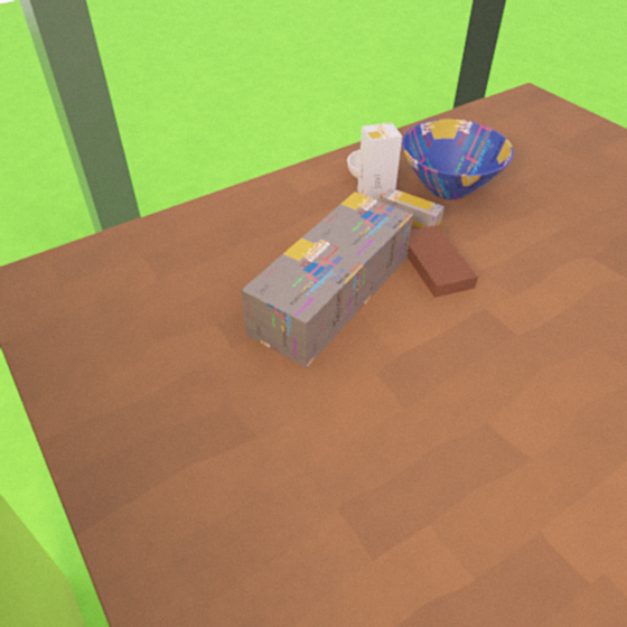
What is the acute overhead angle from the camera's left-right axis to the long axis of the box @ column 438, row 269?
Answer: approximately 72 degrees
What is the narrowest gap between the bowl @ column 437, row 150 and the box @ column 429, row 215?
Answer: approximately 2.9 cm
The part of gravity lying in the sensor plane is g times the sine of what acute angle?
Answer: approximately 44 degrees
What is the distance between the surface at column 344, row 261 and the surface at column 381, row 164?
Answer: approximately 23.2 cm
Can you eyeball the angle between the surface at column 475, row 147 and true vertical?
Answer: approximately 34 degrees
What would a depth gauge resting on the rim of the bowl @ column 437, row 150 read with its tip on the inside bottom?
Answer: approximately 7.0 cm
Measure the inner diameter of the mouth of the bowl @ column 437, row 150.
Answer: approximately 15.7 cm
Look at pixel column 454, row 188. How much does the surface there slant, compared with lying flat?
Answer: approximately 55 degrees
